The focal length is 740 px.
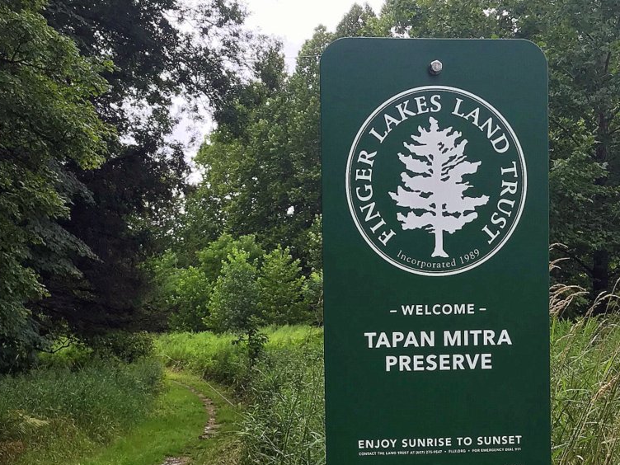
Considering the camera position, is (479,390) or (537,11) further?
(537,11)

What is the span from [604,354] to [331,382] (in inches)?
111

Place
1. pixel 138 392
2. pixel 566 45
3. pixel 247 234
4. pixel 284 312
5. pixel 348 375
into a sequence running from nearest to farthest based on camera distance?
pixel 348 375 → pixel 138 392 → pixel 566 45 → pixel 284 312 → pixel 247 234

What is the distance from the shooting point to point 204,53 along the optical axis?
17737 millimetres

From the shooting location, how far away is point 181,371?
2513 centimetres

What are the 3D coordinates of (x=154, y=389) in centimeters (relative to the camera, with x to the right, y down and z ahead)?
(-352, 355, 1653)

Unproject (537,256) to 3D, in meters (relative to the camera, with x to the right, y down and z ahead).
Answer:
(0.57, 0.06, 1.89)

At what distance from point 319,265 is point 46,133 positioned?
15405mm

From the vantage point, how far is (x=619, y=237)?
16885 mm

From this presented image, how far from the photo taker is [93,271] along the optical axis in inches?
669

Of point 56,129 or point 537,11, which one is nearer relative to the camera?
point 56,129

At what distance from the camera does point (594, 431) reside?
299 cm

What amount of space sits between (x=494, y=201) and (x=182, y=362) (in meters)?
24.7

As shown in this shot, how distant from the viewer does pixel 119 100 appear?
55.5ft

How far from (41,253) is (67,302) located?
267 cm

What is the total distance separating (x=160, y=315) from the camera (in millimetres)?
18690

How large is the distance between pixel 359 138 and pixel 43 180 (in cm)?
1006

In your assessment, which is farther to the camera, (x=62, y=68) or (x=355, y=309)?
(x=62, y=68)

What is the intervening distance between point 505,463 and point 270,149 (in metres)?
34.9

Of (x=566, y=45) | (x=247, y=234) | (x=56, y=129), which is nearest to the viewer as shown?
(x=56, y=129)

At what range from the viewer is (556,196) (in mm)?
16765

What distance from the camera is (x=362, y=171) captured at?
184 centimetres

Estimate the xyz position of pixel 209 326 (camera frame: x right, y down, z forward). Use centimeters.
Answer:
(-433, 404, 3174)
